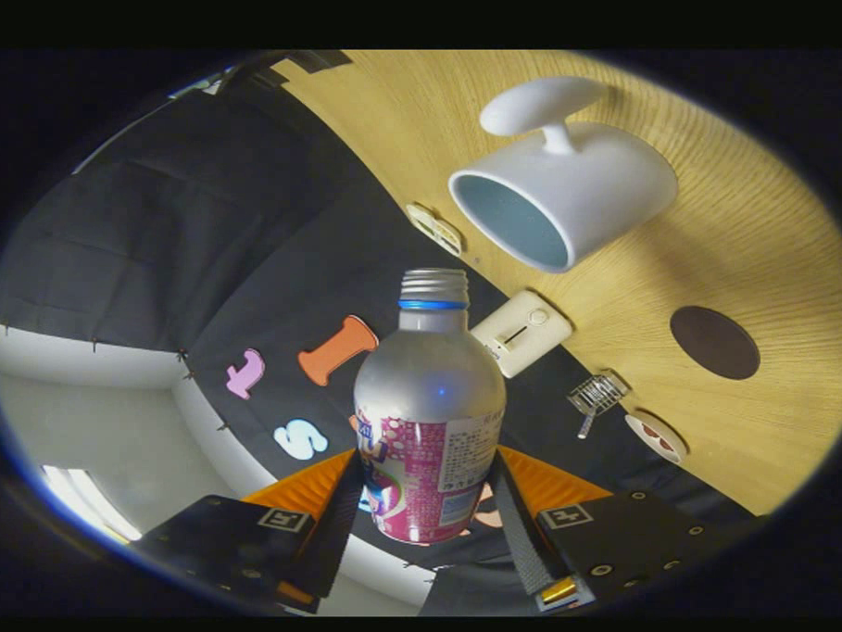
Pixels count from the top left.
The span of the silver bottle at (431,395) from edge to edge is 5.8 cm.
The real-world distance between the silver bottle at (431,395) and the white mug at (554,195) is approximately 8.9 cm.
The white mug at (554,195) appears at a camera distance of 8.2 cm.
